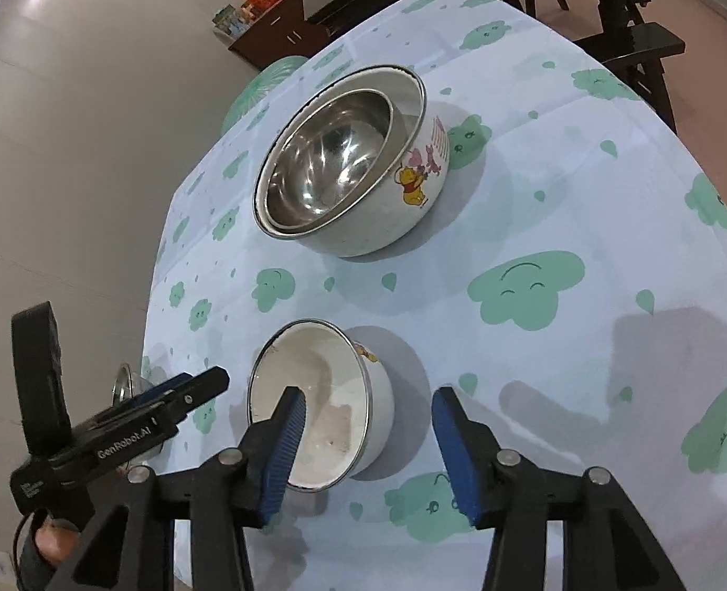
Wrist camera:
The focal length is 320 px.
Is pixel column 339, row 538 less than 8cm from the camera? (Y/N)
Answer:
N.
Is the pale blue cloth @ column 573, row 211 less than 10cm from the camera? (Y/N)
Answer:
N.
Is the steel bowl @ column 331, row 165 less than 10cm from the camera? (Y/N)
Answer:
N.
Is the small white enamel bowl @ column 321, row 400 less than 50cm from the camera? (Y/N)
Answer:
Y.
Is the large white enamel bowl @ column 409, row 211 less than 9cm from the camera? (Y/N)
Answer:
N.
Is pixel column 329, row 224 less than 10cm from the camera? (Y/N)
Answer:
N.
